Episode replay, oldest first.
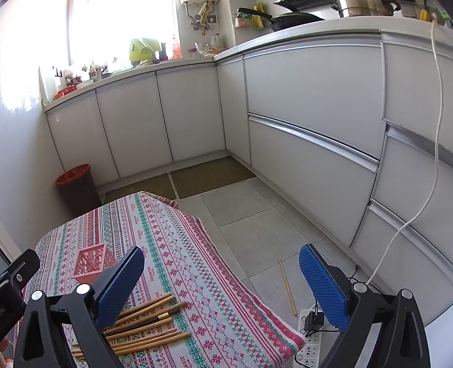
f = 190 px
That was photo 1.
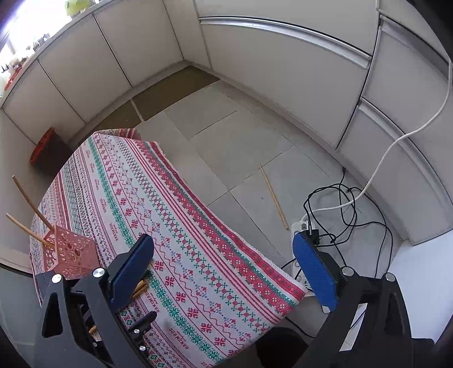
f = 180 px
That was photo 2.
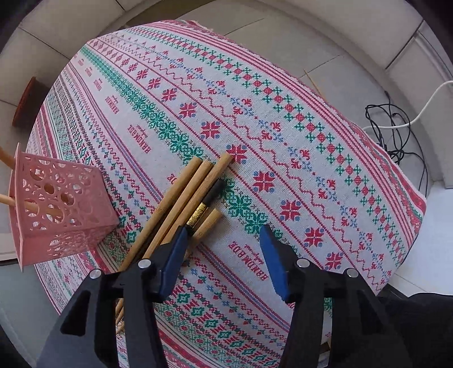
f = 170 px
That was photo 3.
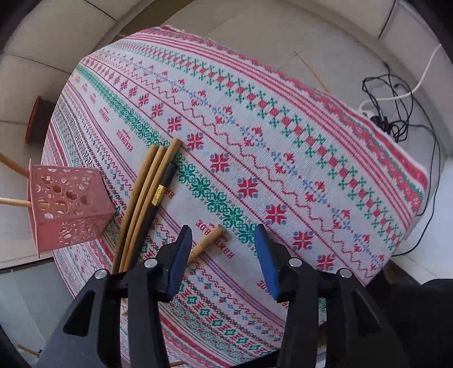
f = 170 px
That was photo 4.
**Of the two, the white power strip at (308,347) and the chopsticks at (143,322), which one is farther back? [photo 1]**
the white power strip

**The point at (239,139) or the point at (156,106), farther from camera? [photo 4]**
the point at (156,106)

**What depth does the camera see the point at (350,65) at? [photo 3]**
about 34.7 cm

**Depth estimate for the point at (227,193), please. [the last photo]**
about 13.5 cm

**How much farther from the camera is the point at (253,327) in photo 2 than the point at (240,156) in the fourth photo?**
4.1 cm

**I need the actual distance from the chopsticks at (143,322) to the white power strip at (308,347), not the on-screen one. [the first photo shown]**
about 42.7 cm

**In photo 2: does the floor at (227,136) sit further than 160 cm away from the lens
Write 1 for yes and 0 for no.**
0

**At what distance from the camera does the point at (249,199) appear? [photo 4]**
about 12.9 cm

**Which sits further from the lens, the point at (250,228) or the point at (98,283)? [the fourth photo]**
the point at (250,228)

